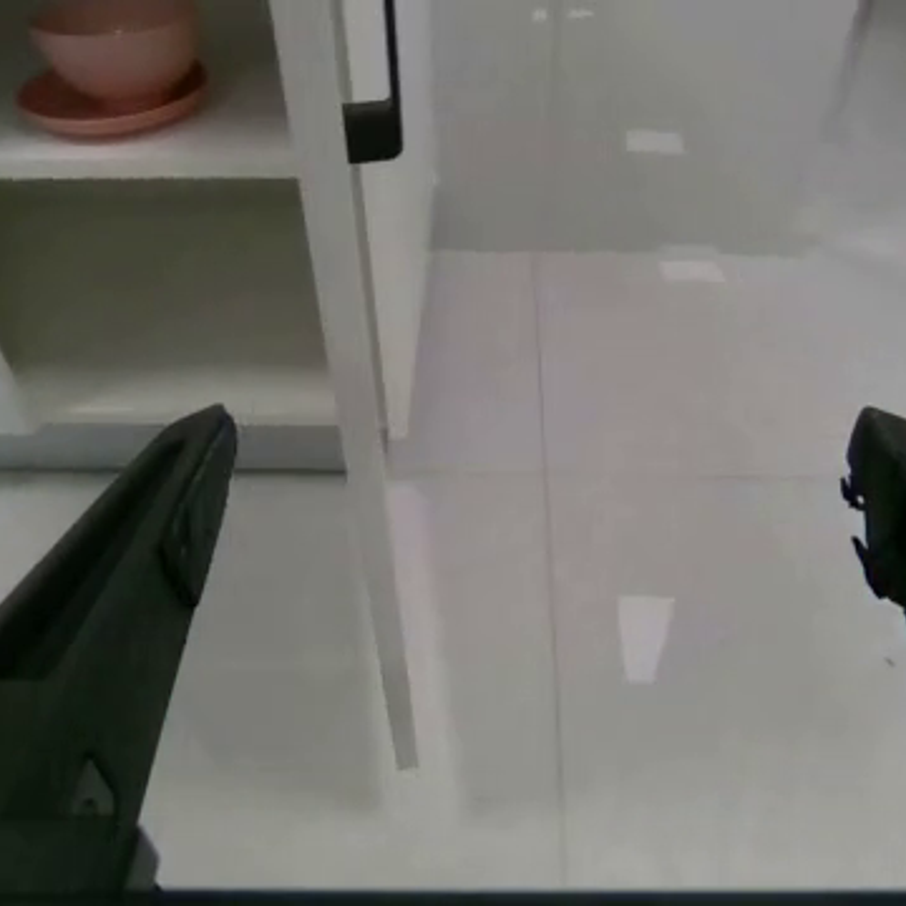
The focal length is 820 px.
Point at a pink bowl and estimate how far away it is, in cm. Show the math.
Position in the image: (119, 46)
Opposite edges: (44, 54), (195, 54)
Apparent span = 195 - 44 = 151 px
Physical span ≈ 12.4 cm
Depth = focal length · physical span / apparent span = 820 · 12.4 / 151 = 67.3 cm
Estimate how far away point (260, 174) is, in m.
0.696
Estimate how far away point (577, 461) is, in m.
0.983
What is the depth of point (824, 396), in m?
1.064
